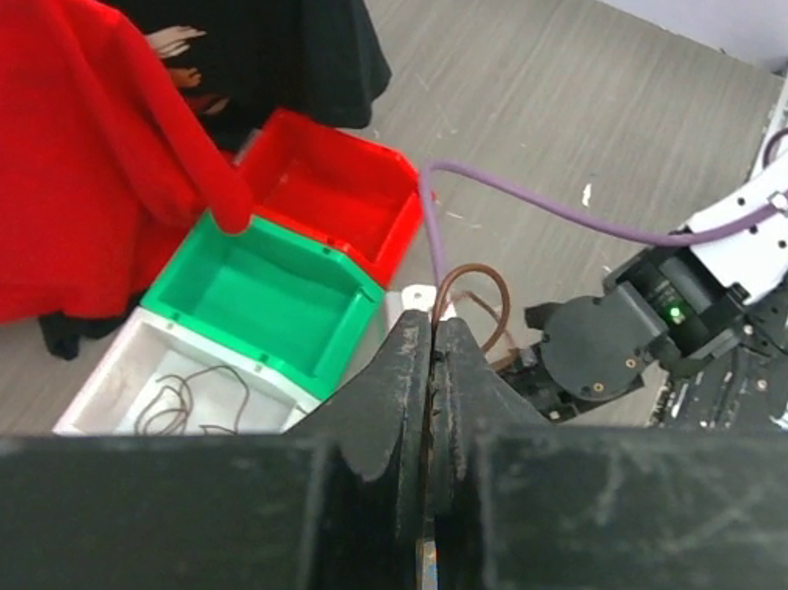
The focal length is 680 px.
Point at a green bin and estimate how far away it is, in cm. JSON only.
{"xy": [267, 291], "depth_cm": 68.1}
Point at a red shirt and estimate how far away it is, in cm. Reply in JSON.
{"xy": [5, 189], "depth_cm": 41.6}
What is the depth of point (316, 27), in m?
0.509
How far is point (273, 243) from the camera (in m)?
0.643
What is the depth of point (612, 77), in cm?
82.6
